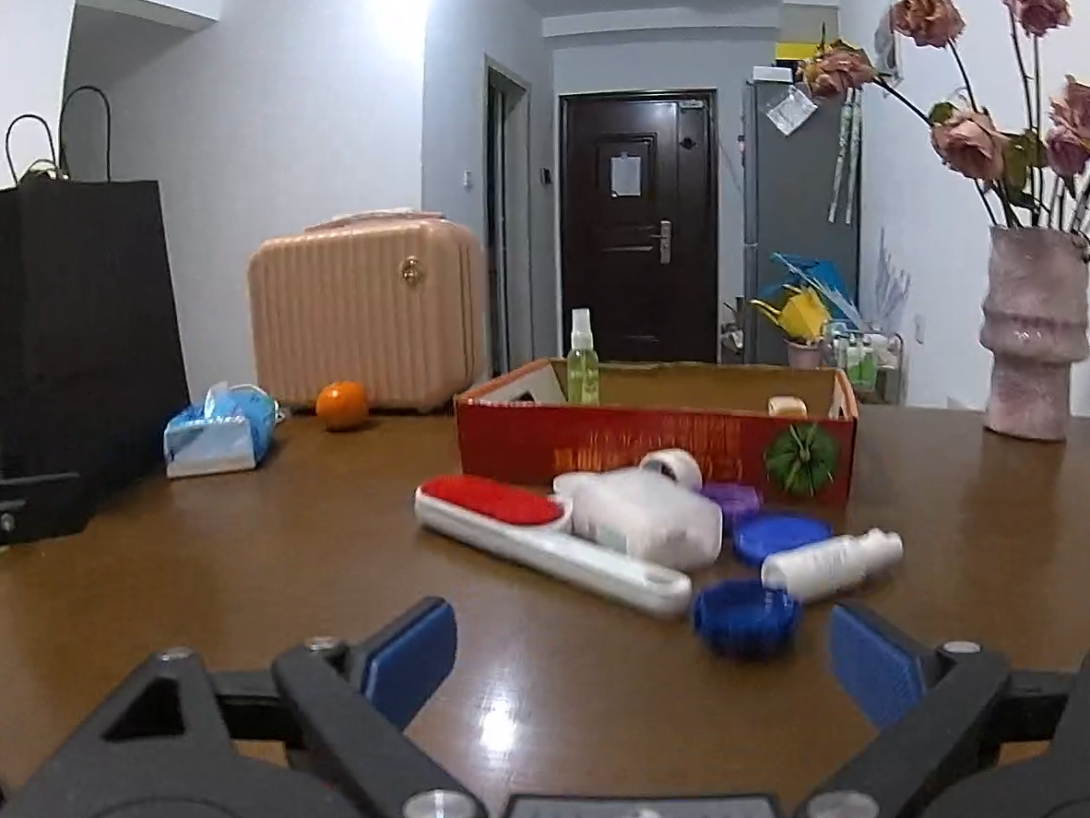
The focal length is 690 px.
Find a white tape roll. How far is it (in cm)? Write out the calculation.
Position in the image: (670, 462)
Edge pixels: (650, 453), (702, 477)
Size in pixels = √((702 - 650)² + (477 - 453)²) = 57 px
Physical size ≈ 4.1 cm
Depth = focal length · physical size / size in pixels = 690 · 4.1 / 57 = 49.6 cm
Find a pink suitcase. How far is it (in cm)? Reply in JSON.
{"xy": [373, 299], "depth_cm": 76.5}
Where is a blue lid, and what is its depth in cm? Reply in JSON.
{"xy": [768, 528], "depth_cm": 44.0}
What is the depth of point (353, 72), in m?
2.658
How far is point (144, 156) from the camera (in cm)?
288.0
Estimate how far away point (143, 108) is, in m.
2.806
